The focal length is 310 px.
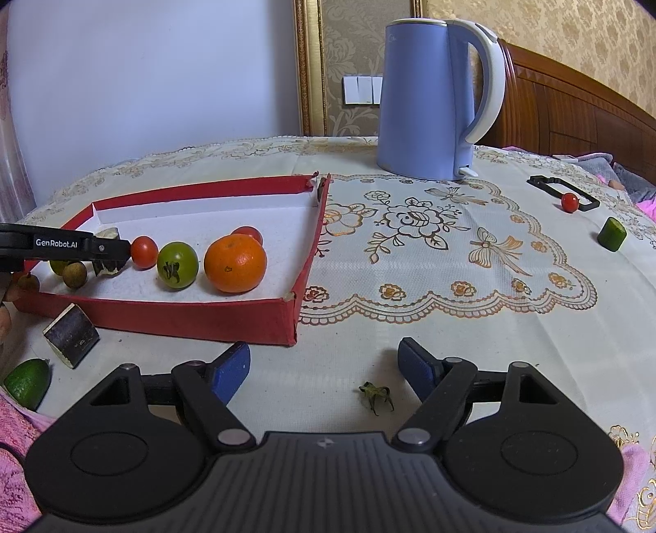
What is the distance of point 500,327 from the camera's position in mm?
172

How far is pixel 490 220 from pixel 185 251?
0.290 metres

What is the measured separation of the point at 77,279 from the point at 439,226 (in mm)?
348

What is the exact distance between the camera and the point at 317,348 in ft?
0.560

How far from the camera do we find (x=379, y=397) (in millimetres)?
142

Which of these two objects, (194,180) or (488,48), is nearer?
(488,48)

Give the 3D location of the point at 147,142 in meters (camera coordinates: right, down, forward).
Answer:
(-0.621, -0.462, 0.875)

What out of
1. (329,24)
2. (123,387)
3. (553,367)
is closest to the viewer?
(123,387)

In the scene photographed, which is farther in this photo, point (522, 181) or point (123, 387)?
point (522, 181)

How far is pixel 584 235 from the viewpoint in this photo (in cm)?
26.3

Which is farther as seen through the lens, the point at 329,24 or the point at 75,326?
the point at 329,24

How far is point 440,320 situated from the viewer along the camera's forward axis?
0.597 feet

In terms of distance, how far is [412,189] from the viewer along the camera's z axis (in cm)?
36.0

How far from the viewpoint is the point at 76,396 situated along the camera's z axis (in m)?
0.134

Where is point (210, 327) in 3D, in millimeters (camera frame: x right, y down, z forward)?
(-65, 31, 165)

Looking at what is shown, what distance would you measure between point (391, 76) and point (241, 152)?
0.323 meters

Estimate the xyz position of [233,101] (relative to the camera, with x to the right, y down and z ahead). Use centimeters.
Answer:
(-29.4, -56.1, 85.2)

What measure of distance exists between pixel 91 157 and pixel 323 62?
907mm

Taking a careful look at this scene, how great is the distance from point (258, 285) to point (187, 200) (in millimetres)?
175

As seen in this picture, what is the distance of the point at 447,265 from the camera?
228mm

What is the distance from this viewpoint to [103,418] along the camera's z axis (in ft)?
0.170

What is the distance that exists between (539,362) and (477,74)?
1.070 m

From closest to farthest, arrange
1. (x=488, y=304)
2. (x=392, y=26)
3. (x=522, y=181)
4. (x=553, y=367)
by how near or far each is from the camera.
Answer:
(x=553, y=367), (x=488, y=304), (x=392, y=26), (x=522, y=181)
